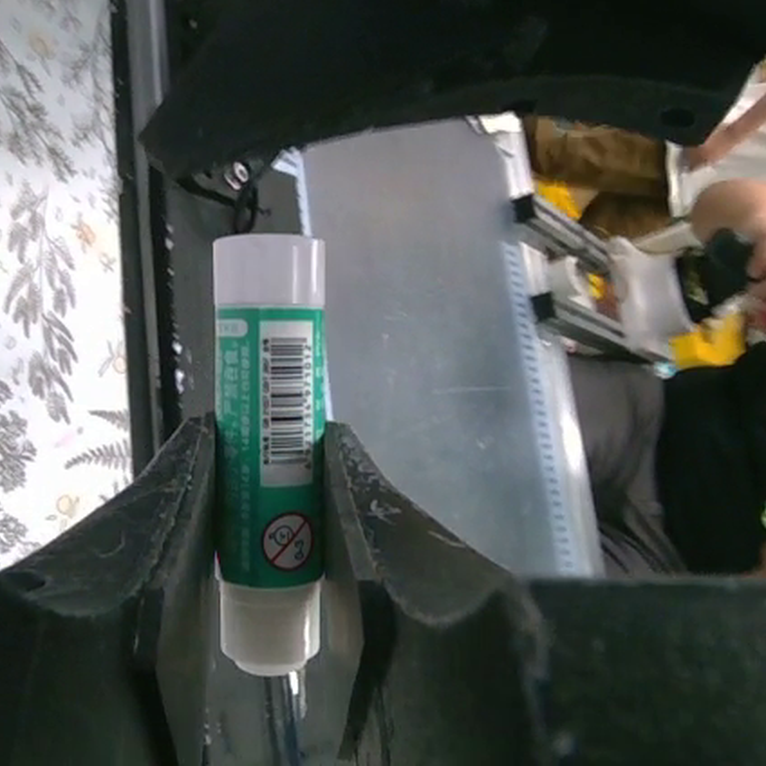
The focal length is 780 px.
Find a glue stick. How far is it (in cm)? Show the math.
Position in the image: (270, 268)
Edge pixels: (269, 235), (269, 674)
Size in the image = 674 - 235 = 439 px
True size: about 7.5 cm
Distance = focal length * true size / size in the image = 780 * 7.5 / 439 = 13.3 cm
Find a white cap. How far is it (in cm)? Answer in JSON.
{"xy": [270, 616], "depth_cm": 13.0}
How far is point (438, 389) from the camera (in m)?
0.612
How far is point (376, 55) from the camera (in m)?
0.159
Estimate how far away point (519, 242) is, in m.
0.831
